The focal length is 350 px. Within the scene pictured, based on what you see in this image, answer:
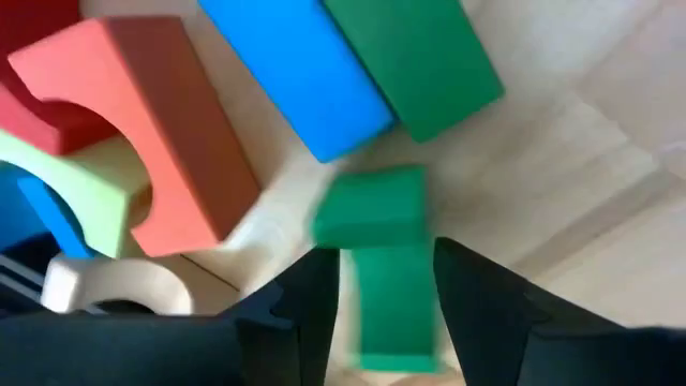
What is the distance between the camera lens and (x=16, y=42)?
3.40 inches

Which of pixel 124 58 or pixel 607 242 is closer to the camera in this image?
pixel 124 58

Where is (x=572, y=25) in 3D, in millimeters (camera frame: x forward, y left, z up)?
(82, -54, 41)

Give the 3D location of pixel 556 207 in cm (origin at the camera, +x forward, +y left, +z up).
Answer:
(10.4, -6.4, -0.3)

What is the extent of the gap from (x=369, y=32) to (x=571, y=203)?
0.078m

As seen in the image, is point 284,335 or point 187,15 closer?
point 284,335

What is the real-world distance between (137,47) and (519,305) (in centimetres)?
10.0

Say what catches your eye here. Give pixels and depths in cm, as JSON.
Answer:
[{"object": "blue bar", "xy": [297, 70], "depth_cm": 7.9}]

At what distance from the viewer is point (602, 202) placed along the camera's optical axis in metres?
0.101

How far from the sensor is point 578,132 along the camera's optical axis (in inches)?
3.66

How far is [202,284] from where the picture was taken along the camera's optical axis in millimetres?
141

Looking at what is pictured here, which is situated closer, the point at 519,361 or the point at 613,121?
the point at 519,361

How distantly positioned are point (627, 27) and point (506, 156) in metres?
0.039

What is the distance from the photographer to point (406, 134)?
0.102m

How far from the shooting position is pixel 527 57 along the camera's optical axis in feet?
0.285

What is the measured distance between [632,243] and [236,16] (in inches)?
5.05

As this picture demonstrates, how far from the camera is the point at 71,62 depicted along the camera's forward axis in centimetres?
7.8

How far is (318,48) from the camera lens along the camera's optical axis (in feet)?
0.249
